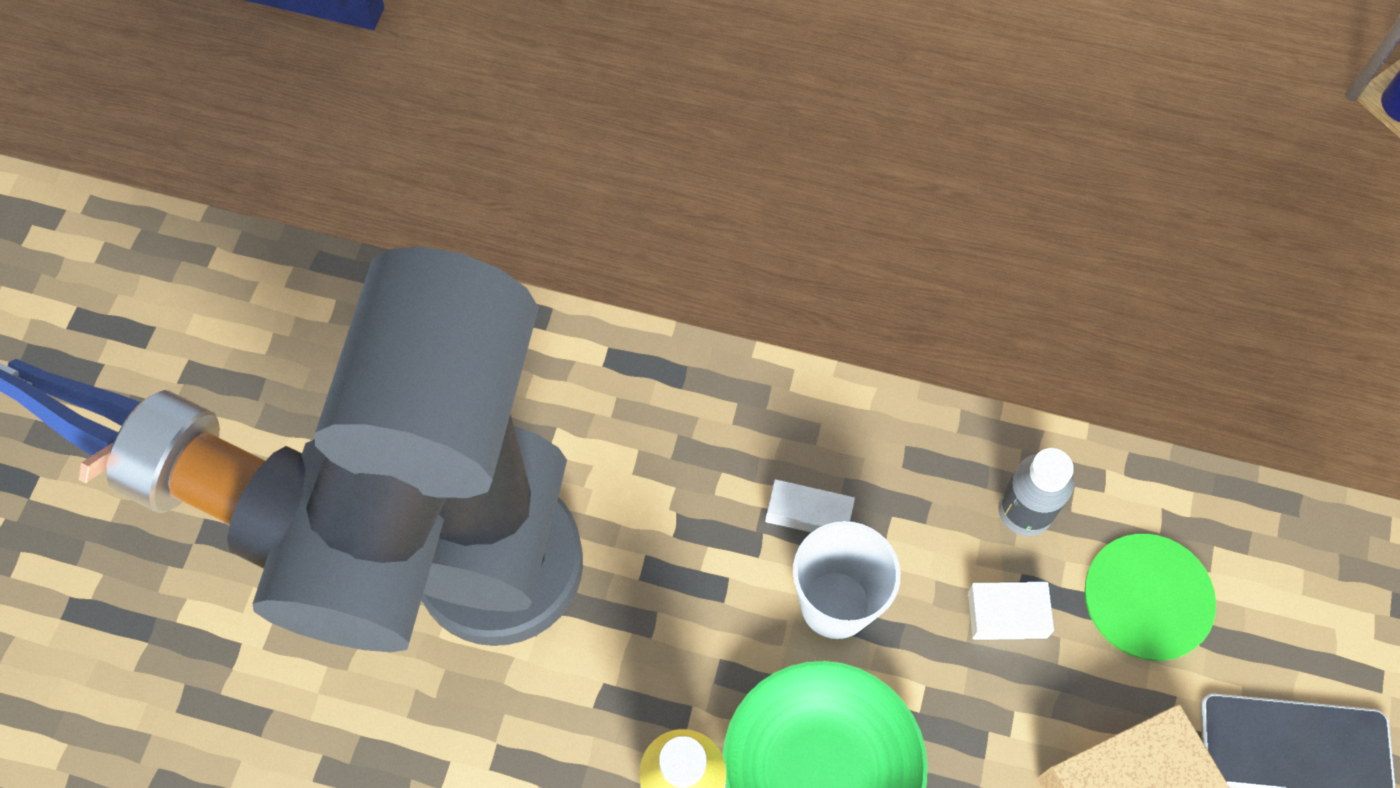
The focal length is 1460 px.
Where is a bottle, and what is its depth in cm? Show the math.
Pixel: (682, 762)
Endpoints: (642, 758), (723, 758)
Apparent size = 723 − 642 = 81 px
True size ≈ 5.5 cm
Depth = focal length × true size ÷ apparent size = 1460 × 5.5 ÷ 81 = 99.1 cm
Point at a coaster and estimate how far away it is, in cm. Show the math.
Pixel: (1150, 597)
Endpoints: (1102, 549), (1197, 644)
Apparent size = √((1197 − 1102)² + (644 − 549)²) = 134 px
True size ≈ 10.3 cm
Depth = focal length × true size ÷ apparent size = 1460 × 10.3 ÷ 134 = 112.2 cm
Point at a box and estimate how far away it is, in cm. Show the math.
Pixel: (807, 507)
Endpoints: (770, 500), (850, 518)
Apparent size = √((850 − 770)² + (518 − 500)²) = 82 px
True size ≈ 6.6 cm
Depth = focal length × true size ÷ apparent size = 1460 × 6.6 ÷ 82 = 117.5 cm
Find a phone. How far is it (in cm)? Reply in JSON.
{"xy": [1296, 743], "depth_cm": 111.5}
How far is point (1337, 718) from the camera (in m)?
1.123
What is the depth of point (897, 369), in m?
1.965
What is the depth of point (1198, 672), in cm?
114.4
